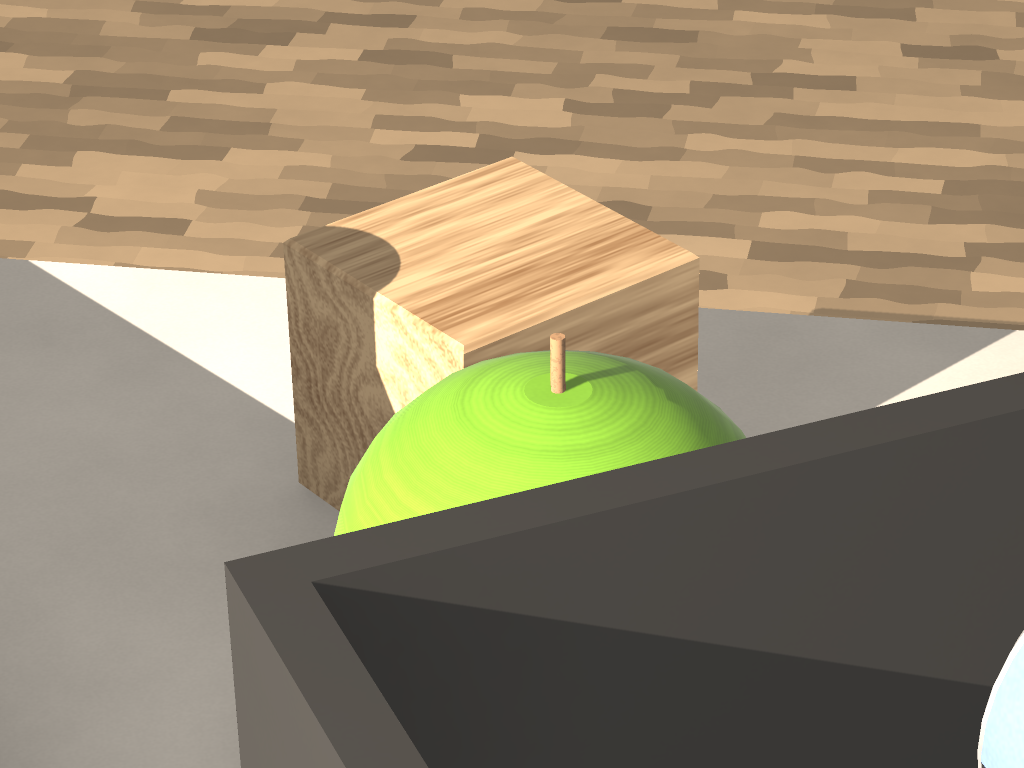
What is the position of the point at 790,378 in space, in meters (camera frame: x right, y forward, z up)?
(0.060, 0.637, 0.001)

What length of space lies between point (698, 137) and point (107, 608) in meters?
1.876

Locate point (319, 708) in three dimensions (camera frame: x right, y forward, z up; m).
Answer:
(-0.022, 0.338, -0.037)

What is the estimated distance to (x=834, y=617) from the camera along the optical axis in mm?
397

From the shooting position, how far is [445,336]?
0.539 meters

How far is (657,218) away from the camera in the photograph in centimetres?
228.9

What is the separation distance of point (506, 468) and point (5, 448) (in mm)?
176

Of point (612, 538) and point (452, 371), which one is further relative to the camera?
point (452, 371)

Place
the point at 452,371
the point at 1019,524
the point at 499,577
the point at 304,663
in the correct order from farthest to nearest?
the point at 452,371 → the point at 1019,524 → the point at 499,577 → the point at 304,663

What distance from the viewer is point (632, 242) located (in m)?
0.569

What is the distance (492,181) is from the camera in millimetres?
593

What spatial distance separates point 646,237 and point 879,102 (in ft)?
6.314

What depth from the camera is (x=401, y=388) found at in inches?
21.92

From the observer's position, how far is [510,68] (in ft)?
8.322

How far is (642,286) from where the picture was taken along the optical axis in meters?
0.559

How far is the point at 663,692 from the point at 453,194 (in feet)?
0.706

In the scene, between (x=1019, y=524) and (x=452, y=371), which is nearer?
(x=1019, y=524)

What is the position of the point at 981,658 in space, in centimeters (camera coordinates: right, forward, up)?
(6.6, 41.1, -3.8)

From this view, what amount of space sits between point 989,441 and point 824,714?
0.045m

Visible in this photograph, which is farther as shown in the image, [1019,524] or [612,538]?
[1019,524]

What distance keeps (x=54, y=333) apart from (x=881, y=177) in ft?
5.694

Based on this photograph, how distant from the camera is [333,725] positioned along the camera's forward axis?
335 millimetres

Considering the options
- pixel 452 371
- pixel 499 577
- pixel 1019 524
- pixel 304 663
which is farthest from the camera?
pixel 452 371
